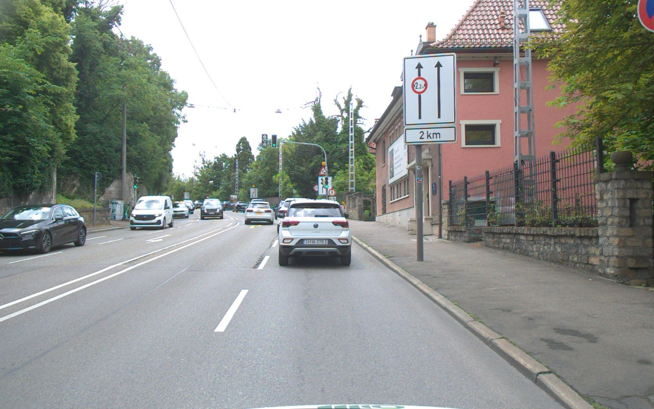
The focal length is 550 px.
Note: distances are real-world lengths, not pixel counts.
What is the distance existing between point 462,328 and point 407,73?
25.5 ft

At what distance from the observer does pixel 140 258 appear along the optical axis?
47.4ft

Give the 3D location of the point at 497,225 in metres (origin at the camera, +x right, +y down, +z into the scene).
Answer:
(4.51, 0.64, 15.03)

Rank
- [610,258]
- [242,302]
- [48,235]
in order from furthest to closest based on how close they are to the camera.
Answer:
1. [48,235]
2. [610,258]
3. [242,302]

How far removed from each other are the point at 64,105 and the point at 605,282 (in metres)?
30.8

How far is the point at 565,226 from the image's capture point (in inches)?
435

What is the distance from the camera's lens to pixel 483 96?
20.4 metres

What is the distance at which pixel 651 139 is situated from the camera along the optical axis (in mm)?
12332

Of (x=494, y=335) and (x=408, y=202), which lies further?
(x=408, y=202)

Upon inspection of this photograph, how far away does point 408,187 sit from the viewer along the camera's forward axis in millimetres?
27445

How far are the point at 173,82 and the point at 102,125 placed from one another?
19.6 meters

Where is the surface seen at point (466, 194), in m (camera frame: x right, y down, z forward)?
(4.32, -0.20, 17.76)

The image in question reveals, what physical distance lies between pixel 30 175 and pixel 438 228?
16.8m

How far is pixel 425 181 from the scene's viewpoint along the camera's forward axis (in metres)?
23.6

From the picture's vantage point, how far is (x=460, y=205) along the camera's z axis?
19.0 metres

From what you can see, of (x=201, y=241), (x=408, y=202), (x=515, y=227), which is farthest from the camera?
(x=408, y=202)

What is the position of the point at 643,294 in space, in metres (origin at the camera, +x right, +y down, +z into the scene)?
(4.39, 1.26, 7.75)

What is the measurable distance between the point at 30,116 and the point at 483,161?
17.7m

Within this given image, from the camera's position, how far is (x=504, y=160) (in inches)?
799

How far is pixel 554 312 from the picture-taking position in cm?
692

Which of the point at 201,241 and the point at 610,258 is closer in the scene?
the point at 610,258

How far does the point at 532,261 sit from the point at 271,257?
6.79 meters

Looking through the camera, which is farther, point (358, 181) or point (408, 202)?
point (358, 181)
